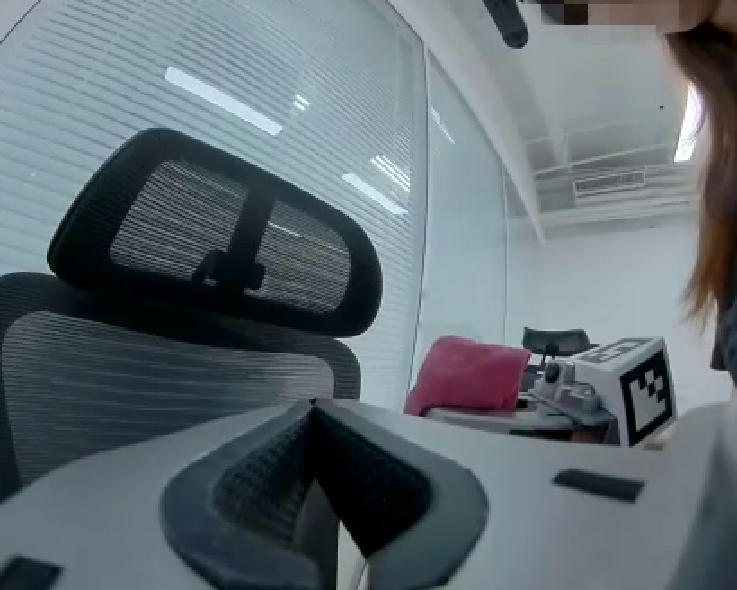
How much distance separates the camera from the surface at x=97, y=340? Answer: approx. 7.6 in
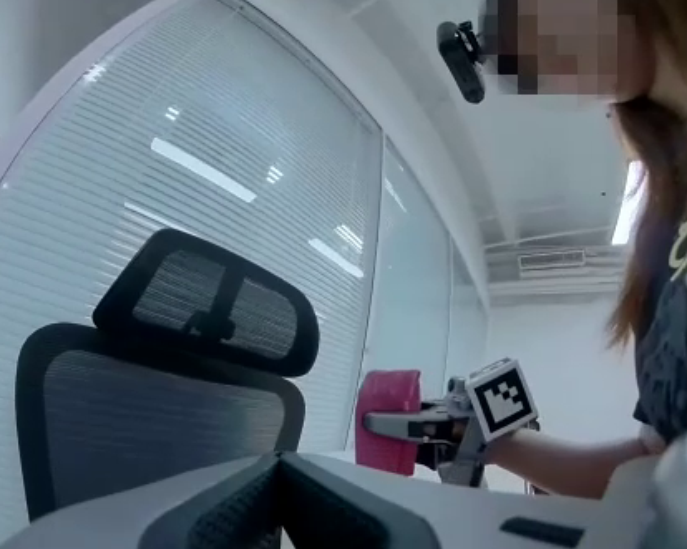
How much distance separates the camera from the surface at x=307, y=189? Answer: approx. 32.2 in
